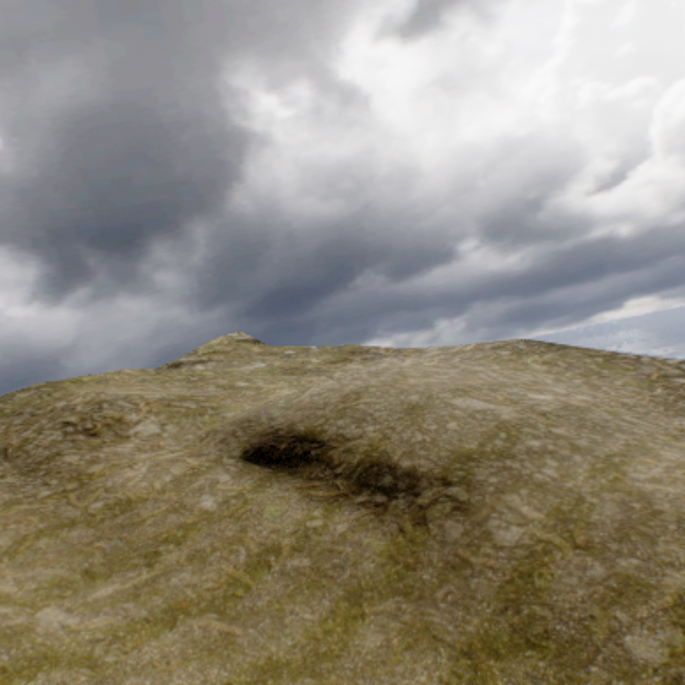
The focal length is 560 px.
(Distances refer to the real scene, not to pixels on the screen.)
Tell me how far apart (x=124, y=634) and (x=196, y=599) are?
1962 millimetres

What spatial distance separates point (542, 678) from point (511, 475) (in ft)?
21.7

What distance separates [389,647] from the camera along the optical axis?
38.7 ft

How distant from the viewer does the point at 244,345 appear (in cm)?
5440

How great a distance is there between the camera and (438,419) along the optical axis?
20.0 m

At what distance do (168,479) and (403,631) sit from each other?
11100 millimetres

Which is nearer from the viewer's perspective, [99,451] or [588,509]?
[588,509]

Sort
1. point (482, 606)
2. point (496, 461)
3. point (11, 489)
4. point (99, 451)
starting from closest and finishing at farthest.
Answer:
1. point (482, 606)
2. point (496, 461)
3. point (11, 489)
4. point (99, 451)

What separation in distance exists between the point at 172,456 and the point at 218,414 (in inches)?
218

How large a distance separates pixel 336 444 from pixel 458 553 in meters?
6.86

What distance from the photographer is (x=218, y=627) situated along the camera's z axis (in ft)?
40.8

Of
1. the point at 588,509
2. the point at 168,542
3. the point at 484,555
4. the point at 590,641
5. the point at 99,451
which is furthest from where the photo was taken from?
the point at 99,451

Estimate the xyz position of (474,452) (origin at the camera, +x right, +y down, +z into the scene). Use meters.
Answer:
(4.01, 3.52, 18.12)

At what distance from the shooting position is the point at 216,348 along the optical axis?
5459cm

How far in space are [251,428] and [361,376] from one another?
18.9 ft

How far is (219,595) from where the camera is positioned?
44.7 ft

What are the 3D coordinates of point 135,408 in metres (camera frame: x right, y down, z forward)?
(-10.43, 3.42, 27.30)

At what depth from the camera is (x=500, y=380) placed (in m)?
27.8

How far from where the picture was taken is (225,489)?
62.1ft

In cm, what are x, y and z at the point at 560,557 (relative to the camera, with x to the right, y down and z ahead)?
(487, 493, 1336)

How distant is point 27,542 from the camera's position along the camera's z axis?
15.8m

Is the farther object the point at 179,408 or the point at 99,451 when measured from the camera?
the point at 179,408

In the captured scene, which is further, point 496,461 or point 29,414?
point 29,414
